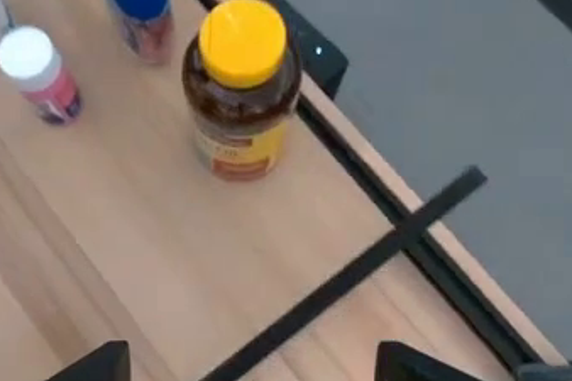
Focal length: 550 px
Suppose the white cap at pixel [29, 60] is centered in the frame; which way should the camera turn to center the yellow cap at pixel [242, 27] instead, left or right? right
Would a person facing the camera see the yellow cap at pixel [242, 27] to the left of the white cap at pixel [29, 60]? yes
